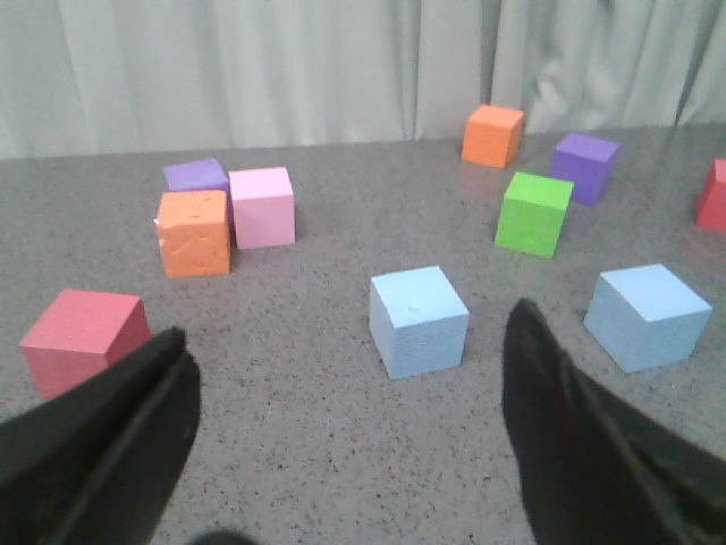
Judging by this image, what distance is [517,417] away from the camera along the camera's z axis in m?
0.111

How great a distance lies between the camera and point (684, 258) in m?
0.578

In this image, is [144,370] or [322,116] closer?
[144,370]

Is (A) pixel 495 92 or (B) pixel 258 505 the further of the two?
(A) pixel 495 92

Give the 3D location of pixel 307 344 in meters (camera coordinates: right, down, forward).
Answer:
(-0.047, 0.082, 0.468)

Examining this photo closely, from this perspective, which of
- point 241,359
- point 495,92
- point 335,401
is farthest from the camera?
point 495,92

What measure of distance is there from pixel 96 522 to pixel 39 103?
0.764m

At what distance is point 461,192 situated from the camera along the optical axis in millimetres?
684

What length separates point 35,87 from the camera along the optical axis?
27.38 inches

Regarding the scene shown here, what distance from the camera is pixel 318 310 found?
1.647 feet

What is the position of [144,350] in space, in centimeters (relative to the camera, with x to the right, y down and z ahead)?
(-3.6, 1.7, 9.2)

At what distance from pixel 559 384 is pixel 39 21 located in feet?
2.477

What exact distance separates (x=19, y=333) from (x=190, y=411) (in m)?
0.455

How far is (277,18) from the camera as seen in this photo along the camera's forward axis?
69.5 centimetres

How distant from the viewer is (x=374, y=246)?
58.6 centimetres

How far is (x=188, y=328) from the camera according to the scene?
0.481 metres

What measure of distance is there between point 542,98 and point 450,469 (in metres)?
0.609

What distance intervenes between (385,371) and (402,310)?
6.1 centimetres

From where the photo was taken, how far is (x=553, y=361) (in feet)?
0.320

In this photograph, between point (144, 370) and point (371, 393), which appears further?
point (371, 393)

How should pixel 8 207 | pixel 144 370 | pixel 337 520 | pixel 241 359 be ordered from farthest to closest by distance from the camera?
pixel 8 207 > pixel 241 359 > pixel 337 520 > pixel 144 370

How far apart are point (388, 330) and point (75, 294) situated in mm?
236

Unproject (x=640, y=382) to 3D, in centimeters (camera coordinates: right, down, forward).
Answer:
(21.7, 10.6, 44.0)
